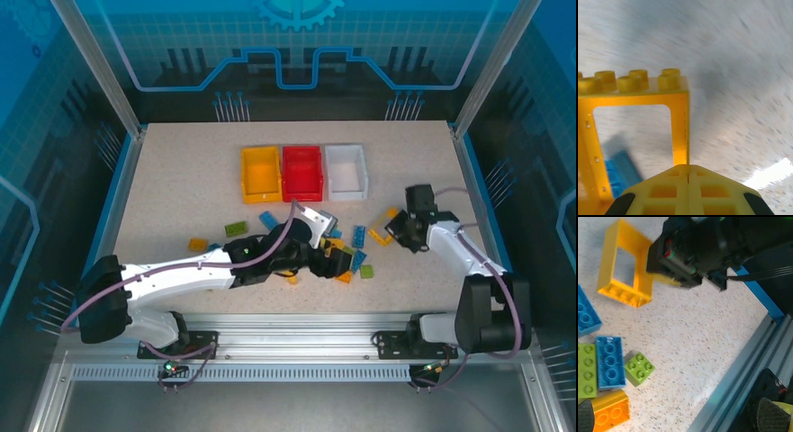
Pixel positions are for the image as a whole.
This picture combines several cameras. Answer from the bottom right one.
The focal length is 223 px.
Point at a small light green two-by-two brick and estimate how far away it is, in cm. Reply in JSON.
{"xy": [639, 367], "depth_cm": 28.6}
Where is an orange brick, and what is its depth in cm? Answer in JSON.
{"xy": [610, 410], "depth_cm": 23.8}
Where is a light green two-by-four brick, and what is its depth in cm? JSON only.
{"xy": [581, 370], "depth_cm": 24.9}
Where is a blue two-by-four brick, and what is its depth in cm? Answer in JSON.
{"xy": [609, 361], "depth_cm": 27.4}
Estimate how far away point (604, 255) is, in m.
0.278
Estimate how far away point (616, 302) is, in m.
0.334
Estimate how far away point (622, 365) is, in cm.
27.2
